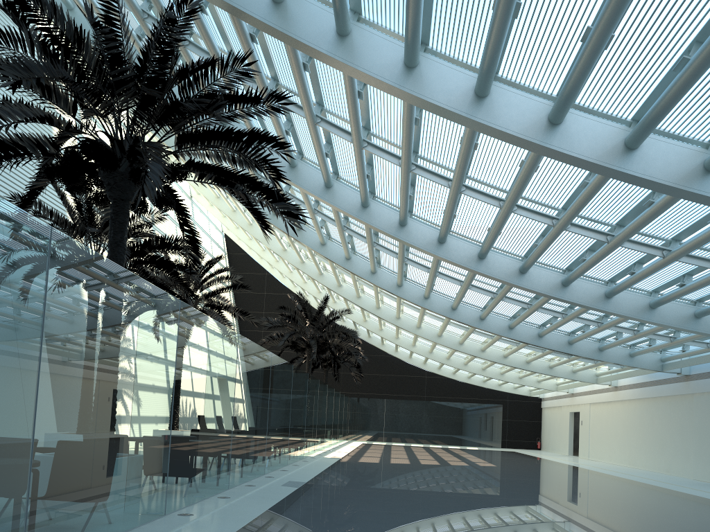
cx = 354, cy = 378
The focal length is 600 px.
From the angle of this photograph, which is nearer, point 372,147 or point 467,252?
point 372,147

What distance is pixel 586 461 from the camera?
25971 mm

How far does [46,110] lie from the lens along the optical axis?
18.4 meters

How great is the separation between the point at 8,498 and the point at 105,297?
2.05 m

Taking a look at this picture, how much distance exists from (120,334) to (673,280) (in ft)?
35.6

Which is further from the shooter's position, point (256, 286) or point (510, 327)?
point (256, 286)

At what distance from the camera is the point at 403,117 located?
347 inches

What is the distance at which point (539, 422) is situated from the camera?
3741 centimetres

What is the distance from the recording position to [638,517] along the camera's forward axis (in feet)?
31.5

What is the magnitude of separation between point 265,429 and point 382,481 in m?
2.85

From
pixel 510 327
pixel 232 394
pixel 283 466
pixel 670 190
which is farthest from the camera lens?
pixel 510 327

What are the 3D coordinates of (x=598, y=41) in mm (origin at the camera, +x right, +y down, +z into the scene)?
(2318, -3203, 5749)

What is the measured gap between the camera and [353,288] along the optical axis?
25.9 m

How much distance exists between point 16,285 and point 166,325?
2814 millimetres

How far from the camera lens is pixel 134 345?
624 centimetres

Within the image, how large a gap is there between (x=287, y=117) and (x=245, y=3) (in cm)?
459

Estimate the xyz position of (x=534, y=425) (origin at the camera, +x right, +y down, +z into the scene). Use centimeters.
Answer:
(1114, 293, 3742)

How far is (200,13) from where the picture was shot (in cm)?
945

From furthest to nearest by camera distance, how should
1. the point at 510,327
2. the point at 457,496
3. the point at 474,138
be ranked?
the point at 510,327, the point at 457,496, the point at 474,138

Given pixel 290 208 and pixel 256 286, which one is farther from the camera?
pixel 256 286

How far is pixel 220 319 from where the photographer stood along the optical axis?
63.2 ft

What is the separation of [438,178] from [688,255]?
4.43m

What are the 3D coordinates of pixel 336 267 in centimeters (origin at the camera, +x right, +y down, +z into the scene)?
(-70, -424, 2298)
